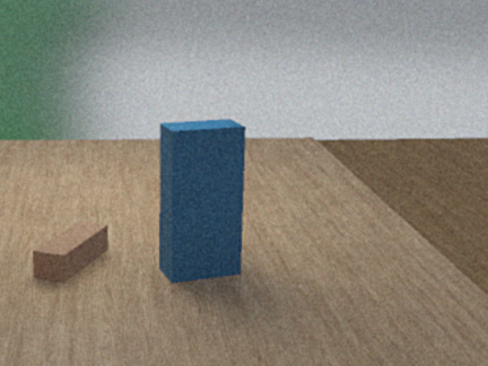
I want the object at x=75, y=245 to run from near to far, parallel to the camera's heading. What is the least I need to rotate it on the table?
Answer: approximately 16 degrees
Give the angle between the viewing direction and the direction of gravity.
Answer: approximately 74 degrees
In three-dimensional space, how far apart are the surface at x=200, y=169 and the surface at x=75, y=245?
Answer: approximately 217 millimeters
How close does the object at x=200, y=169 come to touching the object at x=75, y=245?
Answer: approximately 104 millimeters
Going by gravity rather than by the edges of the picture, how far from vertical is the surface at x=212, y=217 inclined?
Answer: approximately 0 degrees
